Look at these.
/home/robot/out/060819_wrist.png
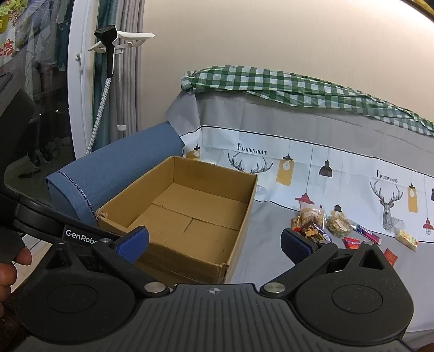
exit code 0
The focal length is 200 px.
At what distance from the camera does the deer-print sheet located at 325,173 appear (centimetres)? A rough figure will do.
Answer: 70 cm
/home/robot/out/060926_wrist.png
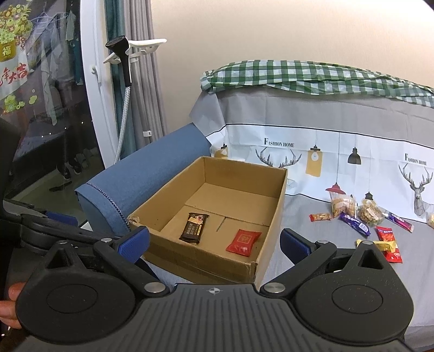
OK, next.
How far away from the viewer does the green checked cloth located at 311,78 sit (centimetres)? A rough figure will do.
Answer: 66 cm
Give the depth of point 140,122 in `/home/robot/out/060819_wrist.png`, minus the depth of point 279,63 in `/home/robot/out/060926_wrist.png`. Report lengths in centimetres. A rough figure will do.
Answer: 47 cm
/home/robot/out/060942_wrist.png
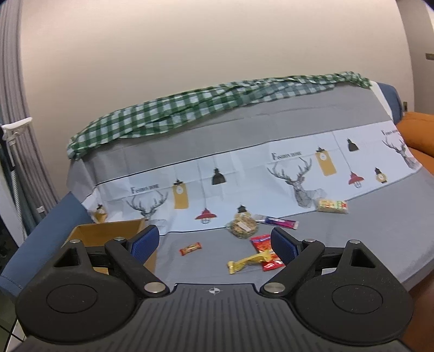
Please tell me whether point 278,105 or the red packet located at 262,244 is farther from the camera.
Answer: Point 278,105
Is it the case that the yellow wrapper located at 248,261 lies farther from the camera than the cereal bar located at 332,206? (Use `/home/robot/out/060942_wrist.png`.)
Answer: Nope
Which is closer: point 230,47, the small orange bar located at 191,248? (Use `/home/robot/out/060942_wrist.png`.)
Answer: The small orange bar located at 191,248
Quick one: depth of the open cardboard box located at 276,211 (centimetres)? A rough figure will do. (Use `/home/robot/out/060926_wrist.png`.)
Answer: 39 cm
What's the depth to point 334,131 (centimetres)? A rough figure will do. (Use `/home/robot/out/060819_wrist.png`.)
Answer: 70 cm
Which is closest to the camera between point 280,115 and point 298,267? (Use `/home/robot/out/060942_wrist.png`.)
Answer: Point 298,267
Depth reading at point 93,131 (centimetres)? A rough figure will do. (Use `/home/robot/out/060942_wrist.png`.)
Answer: 77 cm
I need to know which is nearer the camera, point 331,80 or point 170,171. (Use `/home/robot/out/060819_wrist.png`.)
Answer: Point 170,171
